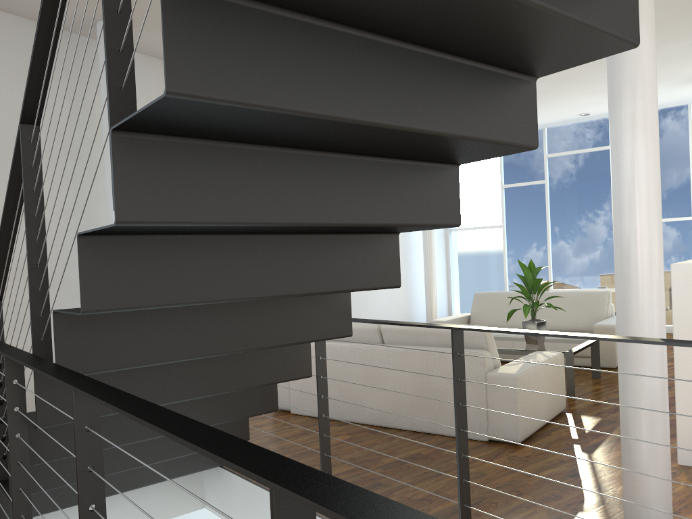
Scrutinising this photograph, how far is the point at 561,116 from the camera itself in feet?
21.5

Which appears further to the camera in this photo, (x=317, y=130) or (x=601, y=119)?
(x=601, y=119)

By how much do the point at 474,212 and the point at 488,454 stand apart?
17.3 feet

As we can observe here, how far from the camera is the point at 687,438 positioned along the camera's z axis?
2495 mm

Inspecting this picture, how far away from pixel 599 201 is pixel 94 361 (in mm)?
6474

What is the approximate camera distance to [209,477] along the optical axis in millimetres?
2919

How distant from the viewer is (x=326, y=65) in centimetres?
103

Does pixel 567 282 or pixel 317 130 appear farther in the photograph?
pixel 567 282

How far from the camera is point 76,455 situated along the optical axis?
1.10m

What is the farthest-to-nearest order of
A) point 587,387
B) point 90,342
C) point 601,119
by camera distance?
1. point 601,119
2. point 587,387
3. point 90,342

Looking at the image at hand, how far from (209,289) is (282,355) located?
2.48 ft

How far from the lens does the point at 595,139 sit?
6819 millimetres

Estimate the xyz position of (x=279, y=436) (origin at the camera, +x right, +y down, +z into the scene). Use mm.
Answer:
(-357, 863, 3211)

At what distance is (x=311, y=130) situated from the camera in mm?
1121

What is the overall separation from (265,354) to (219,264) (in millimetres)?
711

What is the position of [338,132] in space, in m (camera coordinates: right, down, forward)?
(-0.01, -0.27, 1.14)

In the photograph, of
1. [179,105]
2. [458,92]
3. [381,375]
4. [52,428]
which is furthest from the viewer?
[381,375]

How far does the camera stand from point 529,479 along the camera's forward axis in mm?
2427

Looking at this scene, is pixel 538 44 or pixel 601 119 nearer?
pixel 538 44

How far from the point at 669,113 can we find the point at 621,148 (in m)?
5.29

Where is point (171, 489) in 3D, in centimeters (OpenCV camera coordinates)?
(-84, 103, 288)

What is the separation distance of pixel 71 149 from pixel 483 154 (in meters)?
3.01

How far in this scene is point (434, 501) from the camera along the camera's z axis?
88.5 inches
